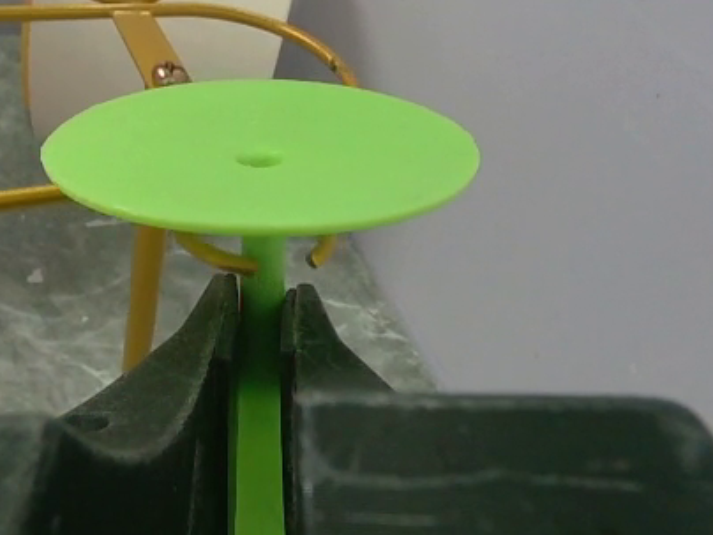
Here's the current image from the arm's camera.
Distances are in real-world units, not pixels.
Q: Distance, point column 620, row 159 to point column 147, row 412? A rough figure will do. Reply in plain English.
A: A straight line from point column 620, row 159 to point column 147, row 412 would be 355 mm long.
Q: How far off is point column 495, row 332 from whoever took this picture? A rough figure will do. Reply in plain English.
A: Point column 495, row 332 lies at roughly 499 mm from the camera.
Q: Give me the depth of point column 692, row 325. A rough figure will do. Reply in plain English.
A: The distance from the camera to point column 692, row 325 is 367 mm.
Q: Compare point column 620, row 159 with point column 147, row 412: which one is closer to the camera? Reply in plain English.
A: When point column 620, row 159 and point column 147, row 412 are compared by distance to the camera, the closer is point column 147, row 412.
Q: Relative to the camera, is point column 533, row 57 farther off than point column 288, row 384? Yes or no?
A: yes
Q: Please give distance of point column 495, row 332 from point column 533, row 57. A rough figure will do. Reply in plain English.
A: distance from point column 495, row 332 to point column 533, row 57 is roughly 189 mm
